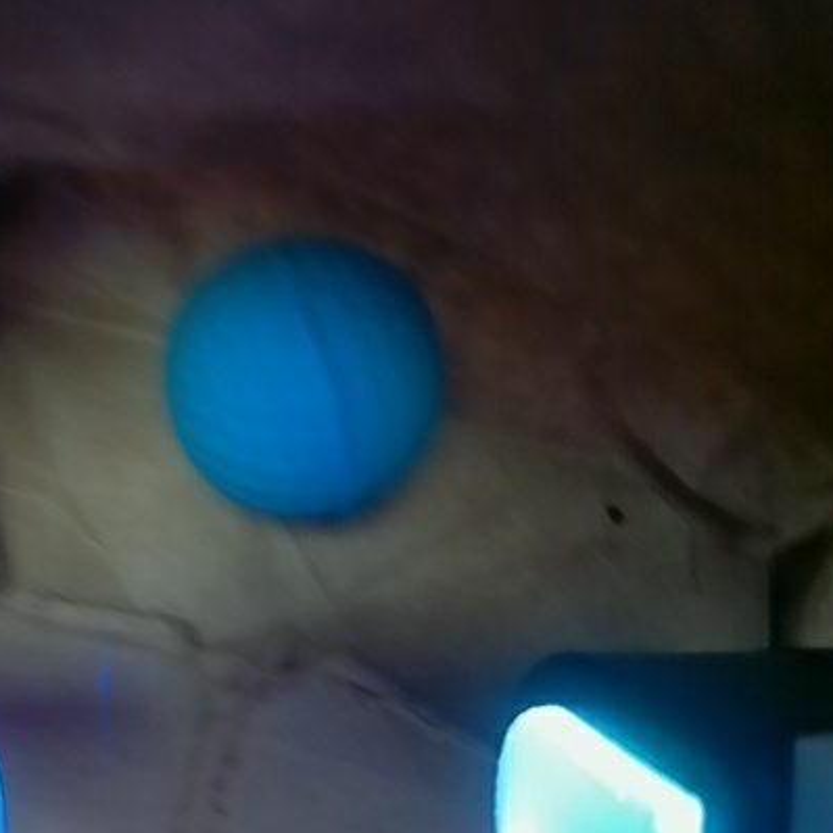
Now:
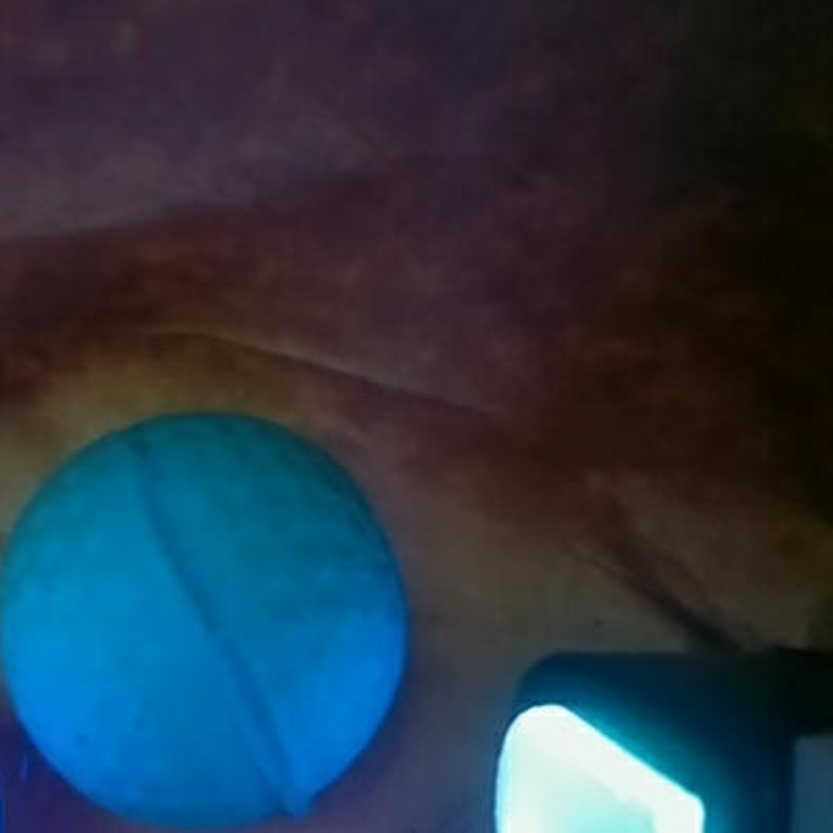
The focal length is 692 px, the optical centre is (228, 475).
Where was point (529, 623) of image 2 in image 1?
[518, 426]
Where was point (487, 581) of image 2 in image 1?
[494, 392]
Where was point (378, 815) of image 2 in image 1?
[394, 537]
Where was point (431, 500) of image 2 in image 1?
[464, 325]
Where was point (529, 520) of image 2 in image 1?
[533, 351]
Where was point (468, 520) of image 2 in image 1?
[489, 345]
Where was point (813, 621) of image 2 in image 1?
[720, 450]
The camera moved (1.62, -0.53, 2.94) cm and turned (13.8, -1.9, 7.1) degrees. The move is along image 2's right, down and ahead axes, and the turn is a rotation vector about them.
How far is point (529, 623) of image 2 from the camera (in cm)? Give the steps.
Same point in image 1: (518, 426)
Lens distortion: small
Without the rotation = (518, 426) rotated by (-13.8, 1.9, -7.1) degrees = (549, 556)
Disparity in y = 556 - 623 = -67 px
Pixels from centre = 556 - 475 = 81 px
Depth = (focal length · move down - pixels from centre · move ahead) / disparity = (692 · (-0.53) - 81 · 2.94) / (-67) = (-366.76 - 238.14) / (-67) = -604.9 / (-67) = 9.0 cm
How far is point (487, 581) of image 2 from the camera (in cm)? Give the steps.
Same point in image 1: (494, 392)
Lens distortion: small
Without the rotation = (494, 392) rotated by (-13.8, 1.9, -7.1) degrees = (517, 525)
Disparity in y = 525 - 581 = -56 px
Pixels from centre = 525 - 475 = 50 px
Depth = (focal length · move down - pixels from centre · move ahead) / disparity = (692 · (-0.53) - 50 · 2.94) / (-56) = (-366.76 - 147) / (-56) = -513.76 / (-56) = 9.2 cm
